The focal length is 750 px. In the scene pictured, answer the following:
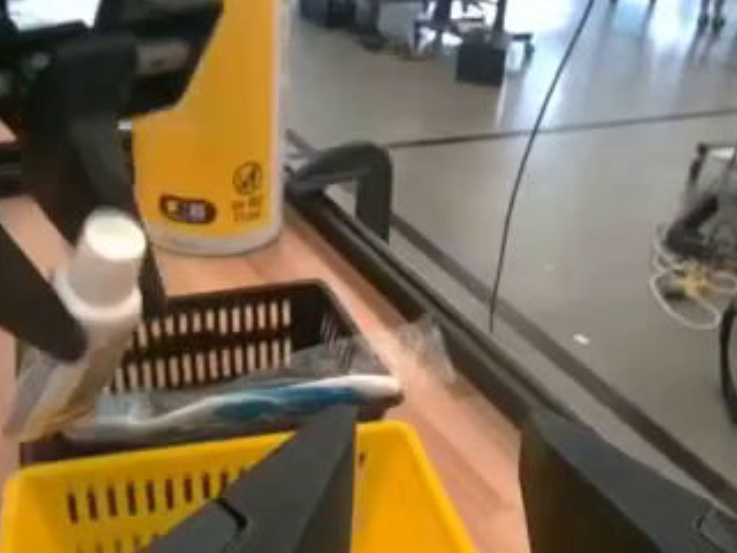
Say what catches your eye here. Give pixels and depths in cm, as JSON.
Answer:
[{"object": "black slotted basket", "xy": [217, 335], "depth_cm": 39.9}]

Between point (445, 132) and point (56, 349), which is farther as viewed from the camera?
point (445, 132)

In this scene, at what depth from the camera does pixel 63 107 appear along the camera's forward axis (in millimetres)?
217

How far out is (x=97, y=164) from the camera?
0.215m

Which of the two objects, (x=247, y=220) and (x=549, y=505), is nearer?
(x=549, y=505)

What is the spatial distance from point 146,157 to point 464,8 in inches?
169.60

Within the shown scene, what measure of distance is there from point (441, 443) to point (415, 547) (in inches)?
4.08

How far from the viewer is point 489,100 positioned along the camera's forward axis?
3976 millimetres

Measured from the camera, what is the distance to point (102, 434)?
0.320m

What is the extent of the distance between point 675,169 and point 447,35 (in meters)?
1.752

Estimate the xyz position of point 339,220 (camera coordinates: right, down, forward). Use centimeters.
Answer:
(-2.2, -4.2, 57.1)

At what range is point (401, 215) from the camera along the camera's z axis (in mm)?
2647

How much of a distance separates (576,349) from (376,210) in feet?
4.855

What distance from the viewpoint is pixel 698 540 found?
0.066 m

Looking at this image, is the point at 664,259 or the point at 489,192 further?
the point at 489,192

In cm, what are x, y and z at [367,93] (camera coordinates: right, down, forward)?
(-0.5, -94.5, 391.6)

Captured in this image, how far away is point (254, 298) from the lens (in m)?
0.401

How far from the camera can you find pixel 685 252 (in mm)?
2502
